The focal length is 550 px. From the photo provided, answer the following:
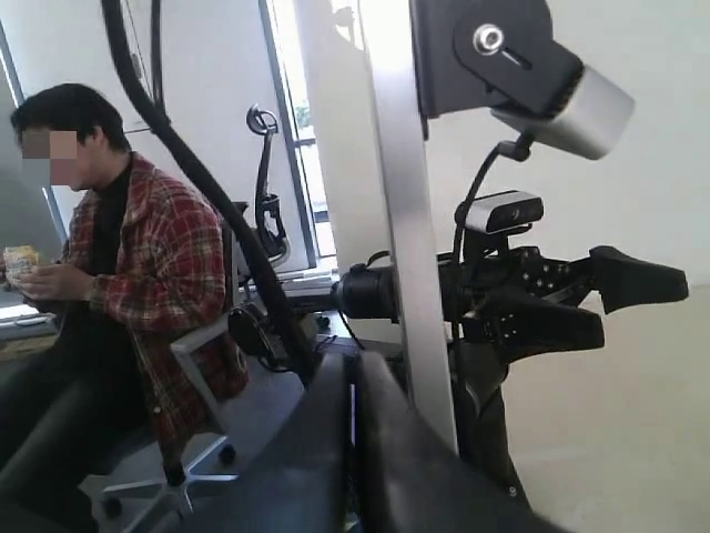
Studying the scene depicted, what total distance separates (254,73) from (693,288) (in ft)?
7.26

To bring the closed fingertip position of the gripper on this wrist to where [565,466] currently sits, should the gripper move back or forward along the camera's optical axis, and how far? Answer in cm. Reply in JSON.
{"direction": "forward", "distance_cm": 52.6}

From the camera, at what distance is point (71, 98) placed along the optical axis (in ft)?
3.60

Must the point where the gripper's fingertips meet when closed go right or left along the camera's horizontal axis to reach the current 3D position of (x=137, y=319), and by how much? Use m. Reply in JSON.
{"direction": "left", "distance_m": 0.414}

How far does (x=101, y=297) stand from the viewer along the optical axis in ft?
3.48

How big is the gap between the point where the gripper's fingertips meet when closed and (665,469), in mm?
646

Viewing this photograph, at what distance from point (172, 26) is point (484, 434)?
104.77 inches

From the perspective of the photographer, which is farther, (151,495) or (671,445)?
(151,495)

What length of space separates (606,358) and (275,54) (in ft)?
7.17

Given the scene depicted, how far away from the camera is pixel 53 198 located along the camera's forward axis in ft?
9.86

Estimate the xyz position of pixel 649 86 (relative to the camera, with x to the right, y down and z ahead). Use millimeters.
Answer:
(492, -262, 916)

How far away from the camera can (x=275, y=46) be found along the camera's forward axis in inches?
102.42

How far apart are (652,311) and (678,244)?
0.14 metres

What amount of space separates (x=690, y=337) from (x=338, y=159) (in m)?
0.64

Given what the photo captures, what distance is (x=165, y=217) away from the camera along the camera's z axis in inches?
42.61

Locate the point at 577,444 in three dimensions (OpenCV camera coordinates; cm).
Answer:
(27.6, 24.7, 67.8)

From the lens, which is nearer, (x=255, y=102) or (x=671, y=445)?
(x=671, y=445)

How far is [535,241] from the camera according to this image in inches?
40.12

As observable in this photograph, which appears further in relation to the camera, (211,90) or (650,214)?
(211,90)

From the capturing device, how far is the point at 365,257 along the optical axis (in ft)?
3.35

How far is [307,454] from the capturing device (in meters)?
0.08

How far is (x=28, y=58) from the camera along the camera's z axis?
2895mm

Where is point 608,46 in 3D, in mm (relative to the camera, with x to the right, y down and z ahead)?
(415, -321, 897)

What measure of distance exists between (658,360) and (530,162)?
14.77 inches

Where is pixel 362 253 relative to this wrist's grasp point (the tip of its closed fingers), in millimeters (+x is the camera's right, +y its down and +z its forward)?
(16, -15, 897)

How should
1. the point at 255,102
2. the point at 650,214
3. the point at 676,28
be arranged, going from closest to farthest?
the point at 676,28 → the point at 650,214 → the point at 255,102

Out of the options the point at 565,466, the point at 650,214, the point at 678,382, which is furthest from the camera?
the point at 650,214
